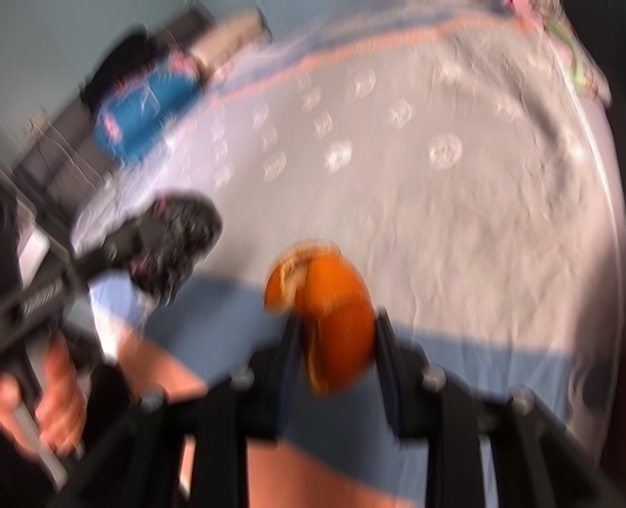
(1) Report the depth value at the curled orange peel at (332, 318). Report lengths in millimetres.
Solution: As far as I can tell, the curled orange peel at (332, 318) is 106 mm from the camera.
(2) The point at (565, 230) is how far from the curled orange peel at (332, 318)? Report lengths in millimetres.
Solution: The Euclidean distance from the curled orange peel at (332, 318) to the point at (565, 230) measures 229 mm.
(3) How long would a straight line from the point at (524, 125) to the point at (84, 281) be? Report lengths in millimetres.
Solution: The distance from the point at (524, 125) to the point at (84, 281) is 441 mm.
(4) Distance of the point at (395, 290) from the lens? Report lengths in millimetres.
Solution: The point at (395, 290) appears at a camera distance of 260 mm.
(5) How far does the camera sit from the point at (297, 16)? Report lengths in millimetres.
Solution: The point at (297, 16) lies at roughly 1519 mm from the camera.
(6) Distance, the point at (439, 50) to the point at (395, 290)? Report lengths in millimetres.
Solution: The point at (439, 50) and the point at (395, 290) are 481 mm apart.
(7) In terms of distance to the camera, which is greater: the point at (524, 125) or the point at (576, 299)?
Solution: When the point at (524, 125) and the point at (576, 299) are compared by camera distance, the farther is the point at (524, 125).
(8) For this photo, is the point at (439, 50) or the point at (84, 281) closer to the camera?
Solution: In this photo, of the point at (439, 50) and the point at (84, 281), the one closer to the camera is the point at (84, 281).
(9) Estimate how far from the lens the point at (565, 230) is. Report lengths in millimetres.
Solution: The point at (565, 230) is at a depth of 192 mm.
